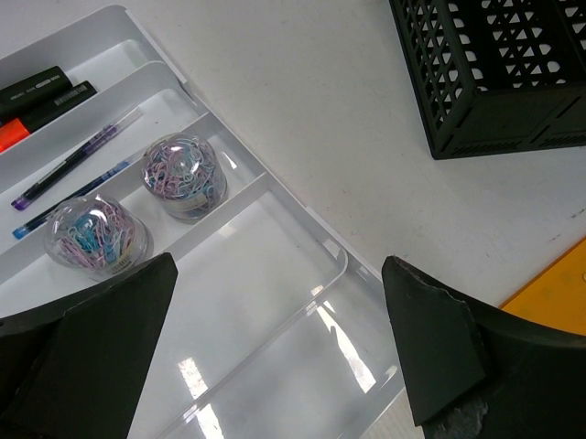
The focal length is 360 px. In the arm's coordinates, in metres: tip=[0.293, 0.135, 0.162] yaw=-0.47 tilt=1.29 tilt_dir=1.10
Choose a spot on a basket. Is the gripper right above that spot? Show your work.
Basket: pixel (497, 66)
Where the gripper would land: (285, 316)
Offset right in the image ≈ 0.209 m
Offset up in the image ≈ 0.246 m
Image right, in the arm's axes = (cos(yaw), sin(yaw)) = (cos(-0.47), sin(-0.47)) = (0.892, -0.453)
Image up, in the arm's axes = (-sin(yaw), cos(yaw)) = (0.453, 0.892)
Move = offset right * image right + offset up * image up = 0.209 * (0.892, -0.453) + 0.246 * (0.453, 0.892) = (0.298, 0.125) m
Goal = tip + move = (0.293, 0.135) + (0.298, 0.125) = (0.591, 0.260) m
Distance to move = sqrt(0.298^2 + 0.125^2) = 0.323 m
Lined up (within 0.02 m)? 0.323 >= 0.02, so no
